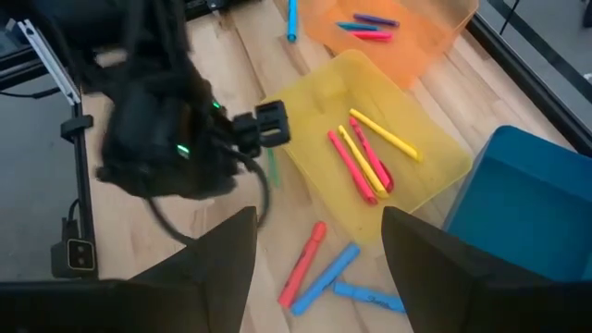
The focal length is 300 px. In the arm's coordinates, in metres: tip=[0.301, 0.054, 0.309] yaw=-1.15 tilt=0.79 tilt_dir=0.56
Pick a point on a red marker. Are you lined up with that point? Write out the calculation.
Red marker: pixel (319, 230)
Going straight down, the gripper lands at: (333, 278)
Error right in the image ≈ -0.017 m
Error up in the image ≈ 0.063 m
Image right, in the arm's axes = (cos(yaw), sin(yaw)) = (cos(-1.15), sin(-1.15)) = (0.408, -0.913)
Image up, in the arm's axes = (-sin(yaw), cos(yaw)) = (0.913, 0.408)
Move = error right × image right + error up × image up = -0.017 × (0.408, -0.913) + 0.063 × (0.913, 0.408) = (0.051, 0.041) m
Goal = tip + move = (0.301, 0.054) + (0.051, 0.041) = (0.352, 0.095) m
Distance to move = √(0.051² + 0.041²) = 0.065 m
Lined up (within 0.02 m)? 0.065 ≥ 0.02, so no
